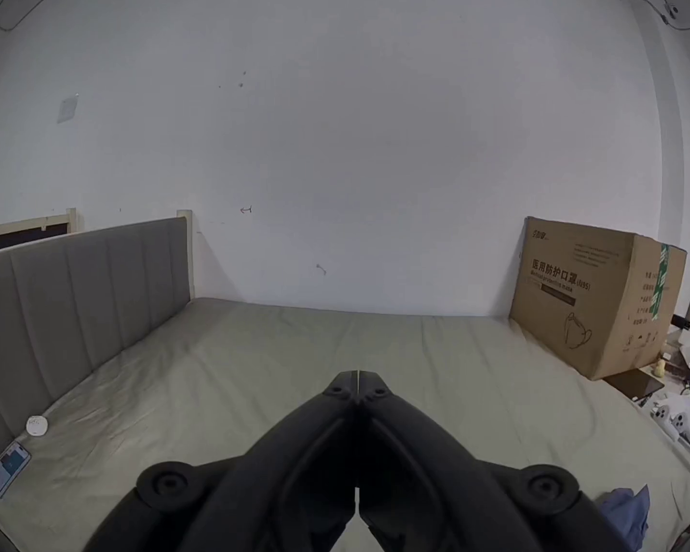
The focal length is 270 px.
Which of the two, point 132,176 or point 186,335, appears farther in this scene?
point 132,176

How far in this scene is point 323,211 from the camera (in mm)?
1075

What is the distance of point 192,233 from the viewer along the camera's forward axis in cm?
109.4

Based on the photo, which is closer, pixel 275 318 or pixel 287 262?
pixel 275 318

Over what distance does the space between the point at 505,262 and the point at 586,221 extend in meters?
0.585

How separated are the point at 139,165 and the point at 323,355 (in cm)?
120.5

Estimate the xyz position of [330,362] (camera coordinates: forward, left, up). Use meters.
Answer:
(0.762, 0.043, -0.247)

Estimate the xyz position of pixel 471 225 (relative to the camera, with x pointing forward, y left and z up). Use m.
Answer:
(1.087, -0.547, 0.214)

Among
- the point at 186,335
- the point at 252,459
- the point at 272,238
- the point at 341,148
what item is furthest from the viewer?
the point at 272,238

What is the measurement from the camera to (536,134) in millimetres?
958

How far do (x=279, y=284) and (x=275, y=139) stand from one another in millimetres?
606

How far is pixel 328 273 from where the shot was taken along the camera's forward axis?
3.741 ft

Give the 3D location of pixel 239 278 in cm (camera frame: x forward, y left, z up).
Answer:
(114.7, 46.2, -1.7)

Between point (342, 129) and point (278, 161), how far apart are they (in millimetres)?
287

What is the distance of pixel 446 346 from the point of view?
883 millimetres

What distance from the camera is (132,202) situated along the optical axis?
1.048m

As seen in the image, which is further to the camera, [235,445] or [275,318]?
[275,318]

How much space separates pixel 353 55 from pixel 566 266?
1.213 m

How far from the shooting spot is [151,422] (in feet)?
1.401

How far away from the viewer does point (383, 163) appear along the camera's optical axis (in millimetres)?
1023

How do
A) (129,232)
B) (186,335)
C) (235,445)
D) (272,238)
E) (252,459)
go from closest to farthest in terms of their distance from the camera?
(252,459) < (235,445) < (129,232) < (186,335) < (272,238)

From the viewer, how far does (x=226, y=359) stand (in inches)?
27.98

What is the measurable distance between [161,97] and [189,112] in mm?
214
